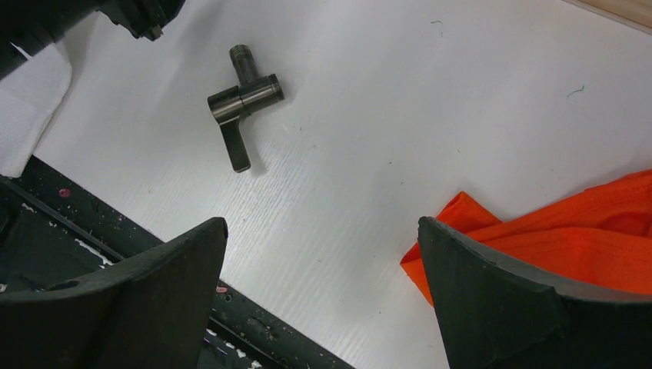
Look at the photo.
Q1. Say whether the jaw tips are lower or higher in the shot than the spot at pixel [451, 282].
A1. Higher.

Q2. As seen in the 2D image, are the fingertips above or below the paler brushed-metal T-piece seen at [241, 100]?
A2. Below.

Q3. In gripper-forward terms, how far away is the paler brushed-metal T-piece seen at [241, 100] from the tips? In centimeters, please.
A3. 16.0 centimeters.

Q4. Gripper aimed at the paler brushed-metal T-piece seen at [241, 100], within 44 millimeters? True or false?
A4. false

